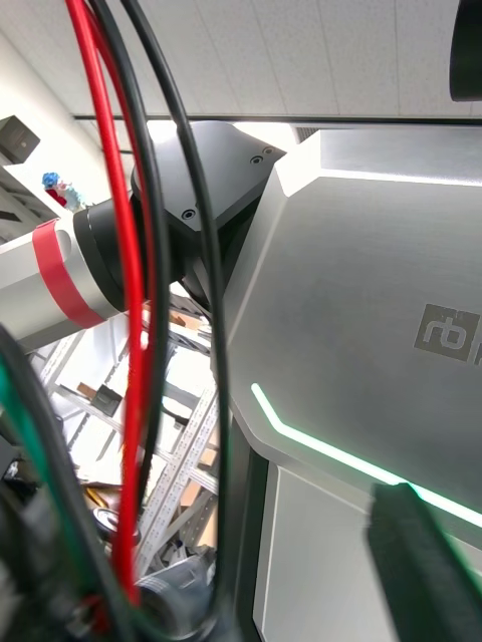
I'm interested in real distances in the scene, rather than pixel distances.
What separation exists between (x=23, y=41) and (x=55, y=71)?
0.740ft

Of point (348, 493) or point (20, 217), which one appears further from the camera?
point (20, 217)

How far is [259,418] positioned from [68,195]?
2.991m

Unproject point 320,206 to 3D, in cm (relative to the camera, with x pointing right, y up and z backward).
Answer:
(3.6, 4.9, -17.0)

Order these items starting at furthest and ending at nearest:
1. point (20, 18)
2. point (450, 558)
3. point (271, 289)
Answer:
point (20, 18) → point (271, 289) → point (450, 558)

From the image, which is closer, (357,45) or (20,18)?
(357,45)

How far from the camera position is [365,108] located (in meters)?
2.198

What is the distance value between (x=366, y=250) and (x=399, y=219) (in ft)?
0.055

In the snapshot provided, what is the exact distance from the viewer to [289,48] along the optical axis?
6.694 ft

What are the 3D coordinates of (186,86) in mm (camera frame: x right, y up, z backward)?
(-343, 1561, -2615)

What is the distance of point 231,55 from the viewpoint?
224.2 centimetres

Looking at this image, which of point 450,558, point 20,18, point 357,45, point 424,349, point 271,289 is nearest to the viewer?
point 450,558

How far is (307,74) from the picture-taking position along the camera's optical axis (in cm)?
214.2

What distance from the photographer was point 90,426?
10.216ft

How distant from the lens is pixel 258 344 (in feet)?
0.583

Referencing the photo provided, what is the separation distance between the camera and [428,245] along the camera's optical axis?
0.474 feet

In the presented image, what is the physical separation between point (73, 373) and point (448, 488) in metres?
3.206

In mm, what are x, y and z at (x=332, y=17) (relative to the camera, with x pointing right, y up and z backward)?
(441, 1402, -1804)

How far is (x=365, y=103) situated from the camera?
7.120 ft

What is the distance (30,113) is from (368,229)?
3.193 metres

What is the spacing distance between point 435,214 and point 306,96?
2508 millimetres

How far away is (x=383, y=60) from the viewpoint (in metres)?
1.898

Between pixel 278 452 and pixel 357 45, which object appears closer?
pixel 278 452
